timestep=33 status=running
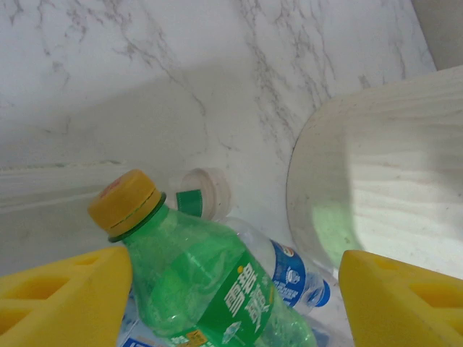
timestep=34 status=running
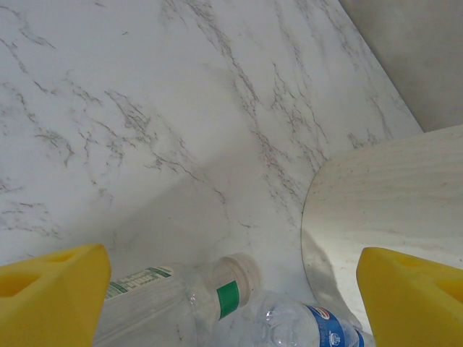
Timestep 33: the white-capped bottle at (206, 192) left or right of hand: left
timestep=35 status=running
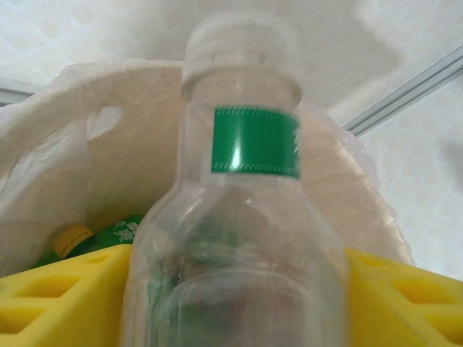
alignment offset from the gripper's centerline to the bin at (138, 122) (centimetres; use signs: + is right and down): (-6.4, -0.8)
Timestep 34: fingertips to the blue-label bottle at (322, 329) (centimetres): 19.4
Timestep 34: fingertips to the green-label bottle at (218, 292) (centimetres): 11.8
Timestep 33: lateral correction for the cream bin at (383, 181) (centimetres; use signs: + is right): 10.7
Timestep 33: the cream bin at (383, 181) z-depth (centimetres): 20.1
